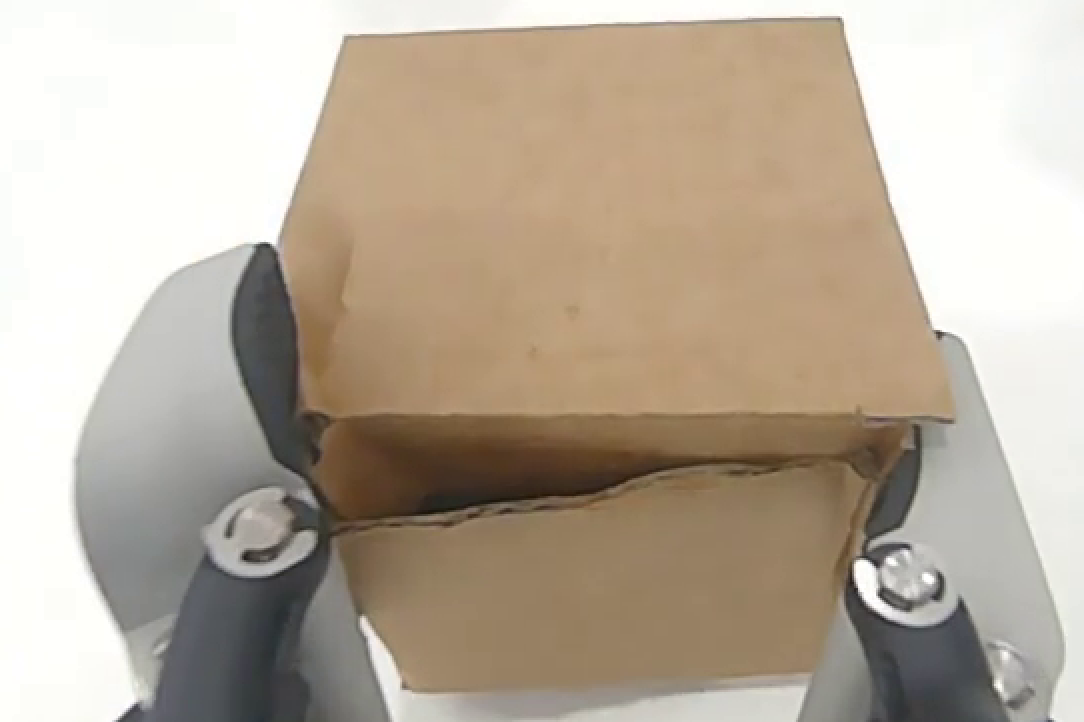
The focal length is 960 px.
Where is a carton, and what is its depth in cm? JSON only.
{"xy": [601, 235], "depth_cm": 12.4}
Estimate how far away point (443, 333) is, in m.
0.114
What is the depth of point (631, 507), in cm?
11.4
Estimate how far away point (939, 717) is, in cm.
7.8
